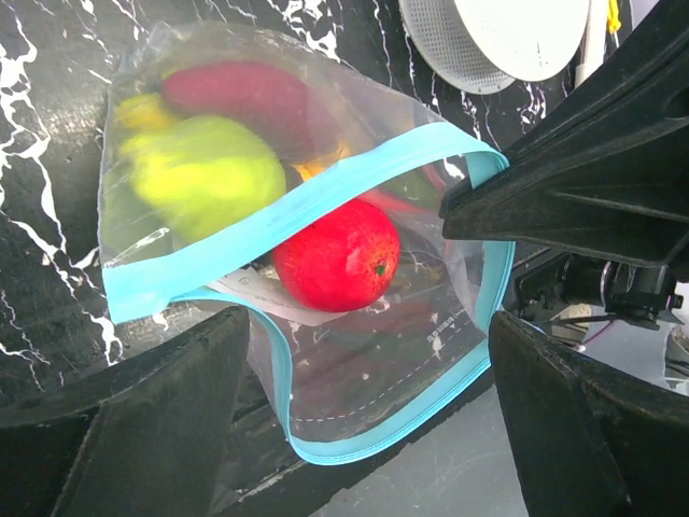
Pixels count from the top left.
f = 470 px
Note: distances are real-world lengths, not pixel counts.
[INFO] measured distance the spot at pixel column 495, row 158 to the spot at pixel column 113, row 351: 29.5cm.
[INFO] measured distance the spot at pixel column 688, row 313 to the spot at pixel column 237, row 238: 48.0cm.
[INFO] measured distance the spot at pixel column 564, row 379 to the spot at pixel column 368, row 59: 38.4cm.
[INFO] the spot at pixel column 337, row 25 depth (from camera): 39.6cm.
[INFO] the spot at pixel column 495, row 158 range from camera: 14.7cm.
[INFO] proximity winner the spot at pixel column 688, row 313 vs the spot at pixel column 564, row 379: The spot at pixel column 564, row 379.
